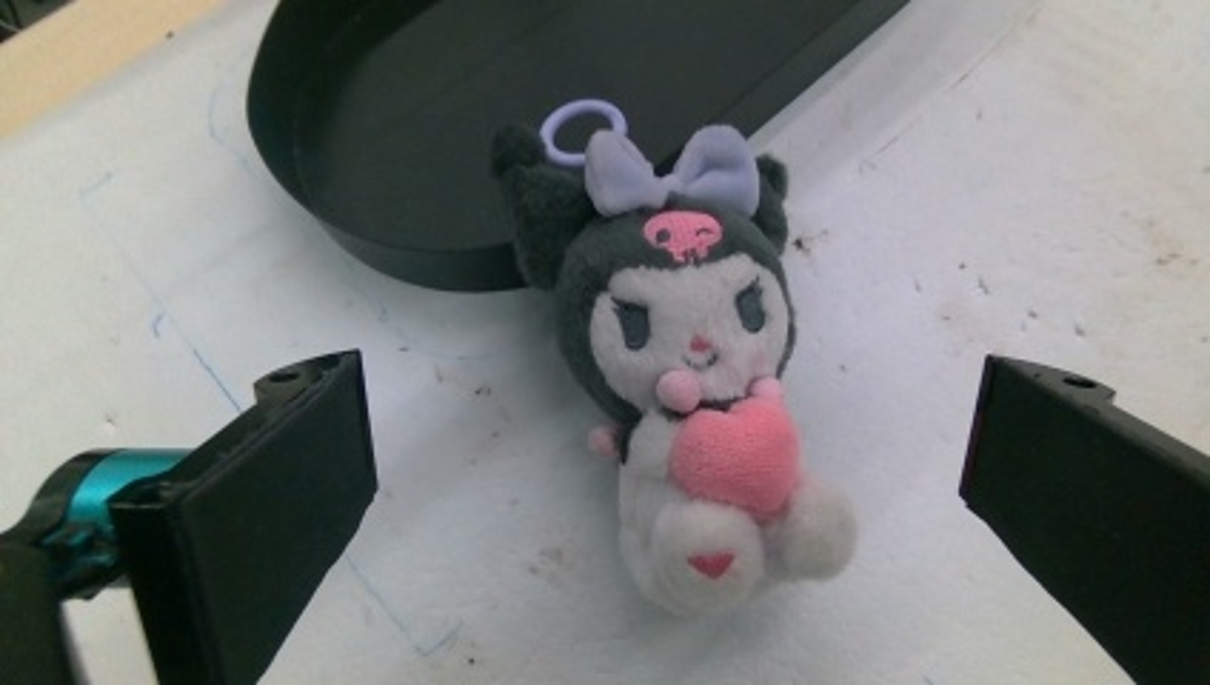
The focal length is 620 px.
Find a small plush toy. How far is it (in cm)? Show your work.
Location: (652, 249)
Opposite edges: (632, 145), (754, 591)
Apparent size = sqrt((754 - 632)^2 + (591 - 145)^2) = 462 px
True size ≈ 11.2 cm
Depth = focal length * true size / apparent size = 620 * 11.2 / 462 = 15.0 cm
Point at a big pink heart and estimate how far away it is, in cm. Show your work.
Location: (731, 463)
Opposite edges: (672, 459), (797, 459)
Apparent size = 797 - 672 = 125 px
True size ≈ 2.7 cm
Depth = focal length * true size / apparent size = 620 * 2.7 / 125 = 13.4 cm
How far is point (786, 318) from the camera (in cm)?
14.8
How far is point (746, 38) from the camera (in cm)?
23.7
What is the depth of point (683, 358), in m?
0.142
